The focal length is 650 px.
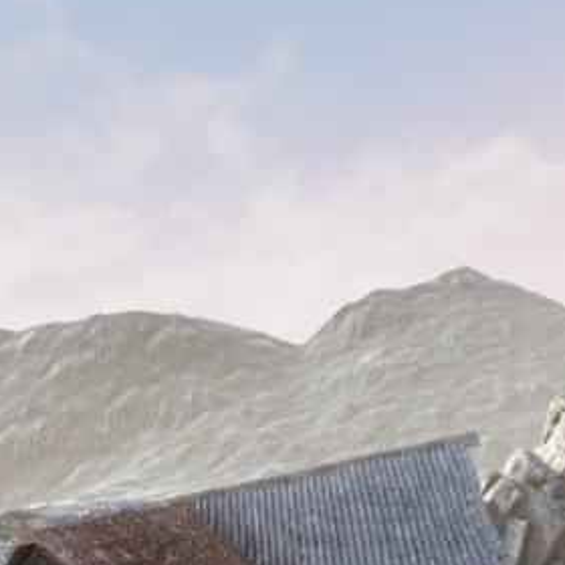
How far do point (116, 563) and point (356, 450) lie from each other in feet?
217

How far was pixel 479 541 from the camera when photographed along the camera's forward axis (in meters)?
13.4

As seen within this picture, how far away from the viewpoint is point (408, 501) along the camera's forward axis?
14751 millimetres

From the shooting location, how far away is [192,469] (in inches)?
3026

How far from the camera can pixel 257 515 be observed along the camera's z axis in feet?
50.8

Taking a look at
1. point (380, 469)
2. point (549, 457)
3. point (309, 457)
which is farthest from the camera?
point (309, 457)

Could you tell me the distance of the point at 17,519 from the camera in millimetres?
29200

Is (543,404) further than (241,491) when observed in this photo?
Yes

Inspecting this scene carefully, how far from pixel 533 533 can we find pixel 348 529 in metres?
11.1

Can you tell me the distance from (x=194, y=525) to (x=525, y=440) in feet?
187

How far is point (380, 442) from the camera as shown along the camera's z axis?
241 ft

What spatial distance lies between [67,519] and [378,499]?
775 cm

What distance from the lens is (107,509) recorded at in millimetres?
11662

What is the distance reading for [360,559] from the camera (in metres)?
13.8

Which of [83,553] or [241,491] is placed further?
[241,491]

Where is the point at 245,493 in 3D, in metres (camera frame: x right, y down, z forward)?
(-0.95, 5.63, 16.18)

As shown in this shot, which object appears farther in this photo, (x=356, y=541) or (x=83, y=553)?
(x=356, y=541)

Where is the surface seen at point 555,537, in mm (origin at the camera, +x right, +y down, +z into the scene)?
(9634, 9169, 21353)

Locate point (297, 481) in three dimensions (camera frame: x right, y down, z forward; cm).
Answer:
(40, 528, 1607)

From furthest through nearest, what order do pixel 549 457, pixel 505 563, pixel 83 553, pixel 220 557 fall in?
1. pixel 549 457
2. pixel 505 563
3. pixel 220 557
4. pixel 83 553

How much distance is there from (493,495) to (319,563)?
39.7 ft

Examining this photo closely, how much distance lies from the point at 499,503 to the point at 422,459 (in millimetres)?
9741

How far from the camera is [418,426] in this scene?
248ft
